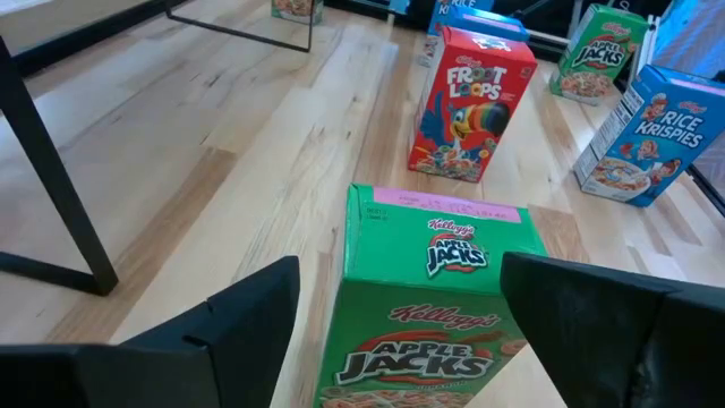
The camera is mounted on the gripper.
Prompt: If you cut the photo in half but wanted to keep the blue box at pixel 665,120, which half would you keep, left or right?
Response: Right.

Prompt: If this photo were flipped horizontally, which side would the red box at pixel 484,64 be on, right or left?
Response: Left.

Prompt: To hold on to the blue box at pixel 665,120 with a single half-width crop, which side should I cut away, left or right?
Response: Left.

